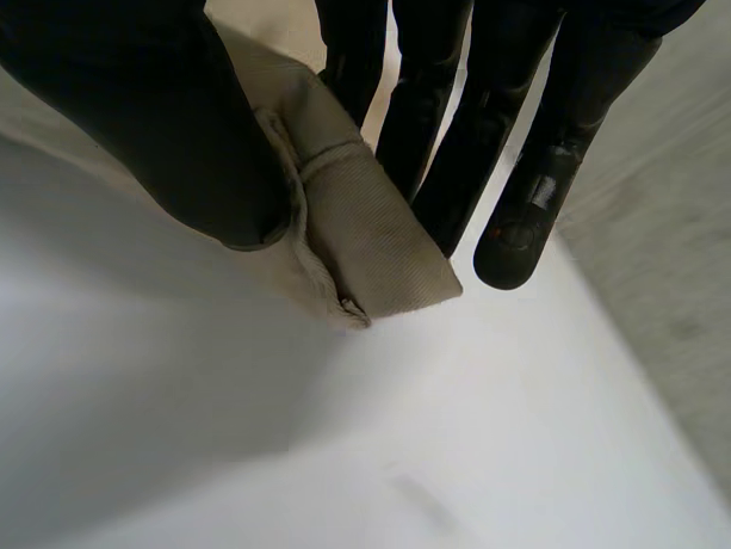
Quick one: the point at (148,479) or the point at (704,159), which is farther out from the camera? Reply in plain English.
The point at (704,159) is the farther one.
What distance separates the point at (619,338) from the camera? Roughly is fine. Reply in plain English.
The camera is 60cm from the point at (619,338).
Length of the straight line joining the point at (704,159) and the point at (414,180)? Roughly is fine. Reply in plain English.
I'd say 59cm.
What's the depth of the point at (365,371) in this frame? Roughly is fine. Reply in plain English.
Around 23cm.
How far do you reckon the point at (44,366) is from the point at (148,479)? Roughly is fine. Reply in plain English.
Somewhere around 5cm.
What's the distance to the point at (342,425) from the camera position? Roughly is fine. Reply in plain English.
That's 21cm.
